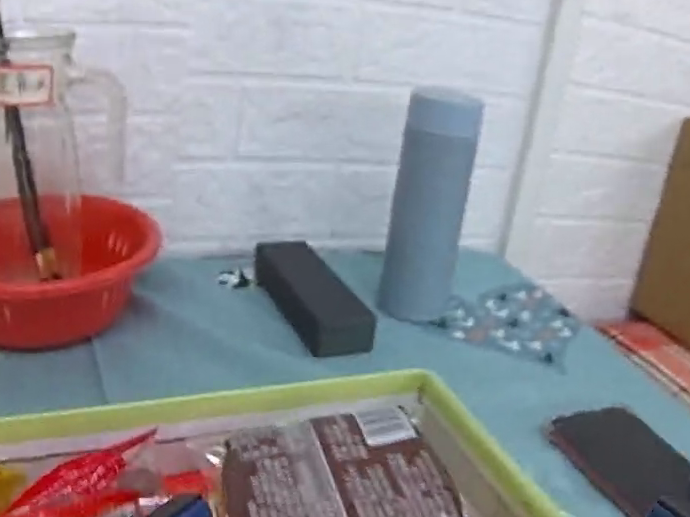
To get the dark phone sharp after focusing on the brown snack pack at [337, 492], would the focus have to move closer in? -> no
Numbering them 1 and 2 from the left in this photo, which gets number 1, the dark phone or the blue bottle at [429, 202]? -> the blue bottle
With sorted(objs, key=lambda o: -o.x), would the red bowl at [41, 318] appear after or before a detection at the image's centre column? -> after
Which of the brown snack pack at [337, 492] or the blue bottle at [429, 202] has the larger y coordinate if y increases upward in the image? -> the blue bottle
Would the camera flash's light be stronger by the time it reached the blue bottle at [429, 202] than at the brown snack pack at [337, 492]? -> no
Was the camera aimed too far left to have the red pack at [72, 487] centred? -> no
